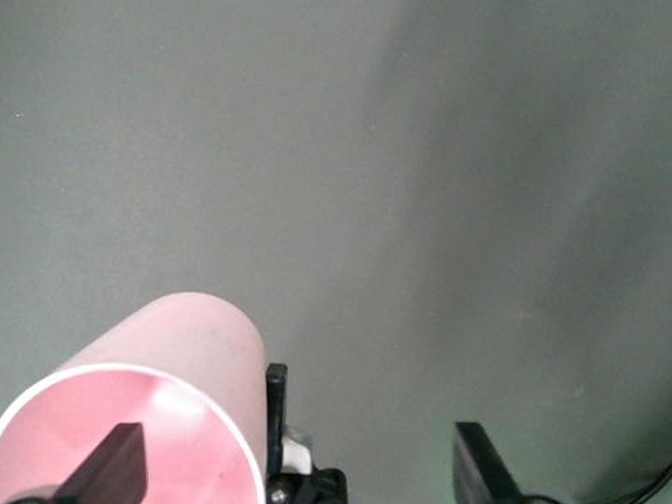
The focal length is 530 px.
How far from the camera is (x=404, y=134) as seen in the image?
0.555 metres

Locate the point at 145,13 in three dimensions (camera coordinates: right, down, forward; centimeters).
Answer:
(-17.9, -22.4, 49.4)

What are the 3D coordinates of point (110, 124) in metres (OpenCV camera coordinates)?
(-0.228, -0.129, 0.532)

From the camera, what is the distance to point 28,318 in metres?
0.611

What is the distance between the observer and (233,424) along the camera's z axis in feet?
0.450

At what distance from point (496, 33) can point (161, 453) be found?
48.2cm

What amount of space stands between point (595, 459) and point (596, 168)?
16.70 inches

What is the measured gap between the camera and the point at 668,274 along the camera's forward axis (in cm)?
63.3

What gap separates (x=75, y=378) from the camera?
0.574ft

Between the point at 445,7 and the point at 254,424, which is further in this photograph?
the point at 445,7

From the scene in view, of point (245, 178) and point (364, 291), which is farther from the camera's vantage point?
point (364, 291)

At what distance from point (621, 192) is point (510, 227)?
0.416ft

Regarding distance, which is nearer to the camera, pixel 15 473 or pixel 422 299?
pixel 15 473

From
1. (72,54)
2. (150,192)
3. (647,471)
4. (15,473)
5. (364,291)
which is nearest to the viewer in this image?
(15,473)

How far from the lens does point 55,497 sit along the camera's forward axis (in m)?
0.114

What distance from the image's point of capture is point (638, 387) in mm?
699

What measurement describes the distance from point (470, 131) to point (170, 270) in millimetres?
361

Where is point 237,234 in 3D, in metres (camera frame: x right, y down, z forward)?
(-0.109, -0.019, 0.586)

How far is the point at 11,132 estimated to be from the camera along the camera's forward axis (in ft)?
1.729

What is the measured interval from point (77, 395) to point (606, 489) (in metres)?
0.820

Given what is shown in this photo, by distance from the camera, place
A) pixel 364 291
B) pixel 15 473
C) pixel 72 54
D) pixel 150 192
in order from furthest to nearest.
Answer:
pixel 364 291 → pixel 150 192 → pixel 72 54 → pixel 15 473

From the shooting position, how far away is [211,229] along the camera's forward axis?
58.2 cm

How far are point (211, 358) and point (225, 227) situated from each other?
43.8 cm
